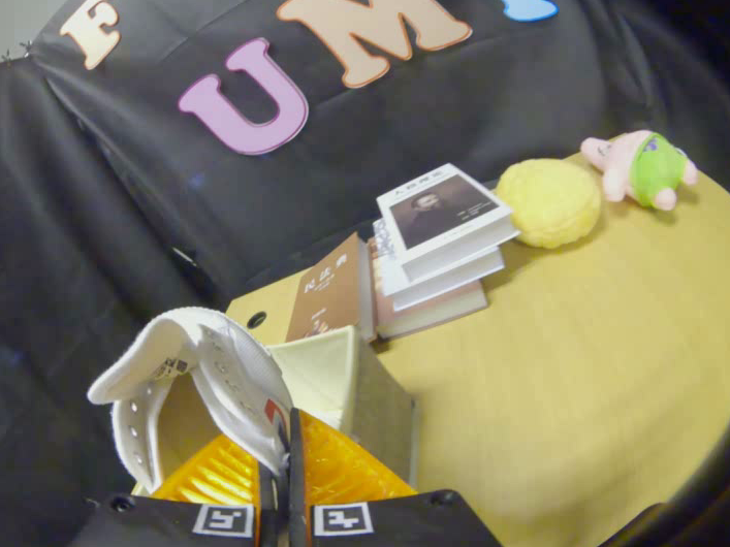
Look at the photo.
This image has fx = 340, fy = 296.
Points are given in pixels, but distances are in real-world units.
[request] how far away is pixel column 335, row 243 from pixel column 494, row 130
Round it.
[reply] Somewhere around 0.58 m.
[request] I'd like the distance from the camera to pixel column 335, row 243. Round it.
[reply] Close to 1.00 m.
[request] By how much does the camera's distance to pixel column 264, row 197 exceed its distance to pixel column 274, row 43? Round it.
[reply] My estimate is 0.29 m.
